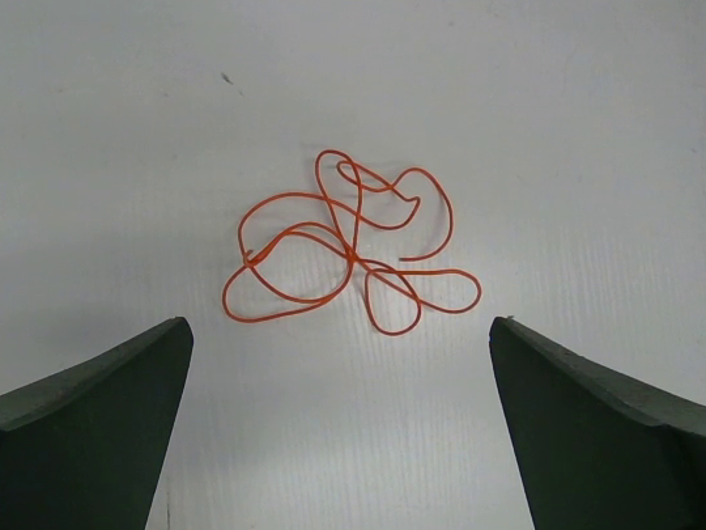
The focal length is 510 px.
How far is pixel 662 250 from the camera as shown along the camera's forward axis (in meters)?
0.319

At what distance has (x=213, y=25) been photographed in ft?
0.896

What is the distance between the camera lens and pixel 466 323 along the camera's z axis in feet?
0.955

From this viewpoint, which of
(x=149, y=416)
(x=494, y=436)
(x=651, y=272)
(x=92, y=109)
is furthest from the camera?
(x=651, y=272)

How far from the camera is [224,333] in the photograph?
0.265 m

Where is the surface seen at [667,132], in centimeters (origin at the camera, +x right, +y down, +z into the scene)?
(19.8, -8.3, 32.5)

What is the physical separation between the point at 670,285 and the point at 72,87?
36.0 cm

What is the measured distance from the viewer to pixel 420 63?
0.295 m

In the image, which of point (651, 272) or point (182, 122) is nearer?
point (182, 122)

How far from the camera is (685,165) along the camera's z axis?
12.84 inches

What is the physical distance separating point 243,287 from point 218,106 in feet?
0.317

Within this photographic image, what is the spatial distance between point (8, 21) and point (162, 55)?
76 mm

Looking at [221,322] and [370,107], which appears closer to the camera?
[221,322]

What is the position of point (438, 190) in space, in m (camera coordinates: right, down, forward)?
(0.048, -0.042, 0.292)

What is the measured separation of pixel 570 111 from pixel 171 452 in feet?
0.975

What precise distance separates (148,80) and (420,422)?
0.765 feet

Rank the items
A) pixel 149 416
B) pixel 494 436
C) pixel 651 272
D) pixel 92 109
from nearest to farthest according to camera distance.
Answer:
pixel 149 416, pixel 92 109, pixel 494 436, pixel 651 272

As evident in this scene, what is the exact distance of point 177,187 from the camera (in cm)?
26.4

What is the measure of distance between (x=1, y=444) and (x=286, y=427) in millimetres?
210

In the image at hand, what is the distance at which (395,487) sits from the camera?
278mm

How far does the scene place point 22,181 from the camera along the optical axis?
25.0 cm

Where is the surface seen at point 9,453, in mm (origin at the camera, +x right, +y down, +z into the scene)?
(-48, 26, 69)

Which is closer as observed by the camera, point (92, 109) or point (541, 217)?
point (92, 109)
